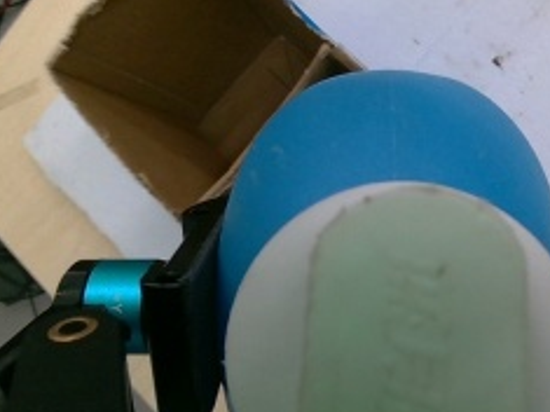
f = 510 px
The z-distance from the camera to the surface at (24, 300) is 1.276 m.
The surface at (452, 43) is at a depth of 0.346 m.
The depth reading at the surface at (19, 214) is 0.474 m.
